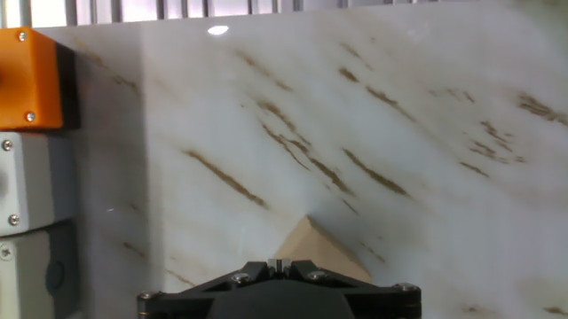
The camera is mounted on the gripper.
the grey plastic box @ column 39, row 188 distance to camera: 11.7 inches
